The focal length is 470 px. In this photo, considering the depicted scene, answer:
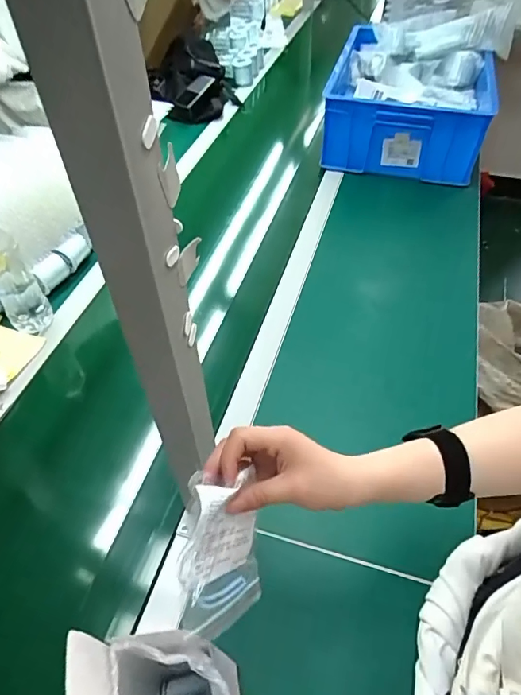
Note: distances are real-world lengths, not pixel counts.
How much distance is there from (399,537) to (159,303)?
16.29 inches

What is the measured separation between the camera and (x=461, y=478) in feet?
1.26

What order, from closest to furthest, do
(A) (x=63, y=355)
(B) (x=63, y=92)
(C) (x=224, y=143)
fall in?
(B) (x=63, y=92) < (A) (x=63, y=355) < (C) (x=224, y=143)

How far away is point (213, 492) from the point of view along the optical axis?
1.110 ft

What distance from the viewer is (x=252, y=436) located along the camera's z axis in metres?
0.35

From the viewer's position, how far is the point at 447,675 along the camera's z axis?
1.432 feet

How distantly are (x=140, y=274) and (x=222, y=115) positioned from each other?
1.17 m

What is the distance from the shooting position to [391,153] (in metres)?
1.02

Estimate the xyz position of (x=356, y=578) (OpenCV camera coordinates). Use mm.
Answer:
(109, 263, 539)

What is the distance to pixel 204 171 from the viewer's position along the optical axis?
53.80 inches

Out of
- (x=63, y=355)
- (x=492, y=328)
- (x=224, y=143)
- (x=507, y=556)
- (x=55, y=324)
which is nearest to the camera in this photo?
(x=507, y=556)

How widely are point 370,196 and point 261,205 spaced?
29.7 cm

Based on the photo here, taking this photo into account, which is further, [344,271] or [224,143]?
[224,143]

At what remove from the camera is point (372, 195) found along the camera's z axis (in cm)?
108.2

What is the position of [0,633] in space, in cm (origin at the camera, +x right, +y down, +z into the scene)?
(-38.2, 41.9, 69.5)

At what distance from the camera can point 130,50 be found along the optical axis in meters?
0.21

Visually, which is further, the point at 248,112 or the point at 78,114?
the point at 248,112

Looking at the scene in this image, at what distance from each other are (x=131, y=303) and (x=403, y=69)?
1.09m

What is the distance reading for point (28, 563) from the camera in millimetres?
770

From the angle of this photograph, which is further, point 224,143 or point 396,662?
point 224,143

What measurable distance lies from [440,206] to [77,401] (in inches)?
34.12

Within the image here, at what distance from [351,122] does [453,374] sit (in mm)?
574

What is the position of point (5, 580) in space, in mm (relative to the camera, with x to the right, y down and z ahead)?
(-392, 356, 727)
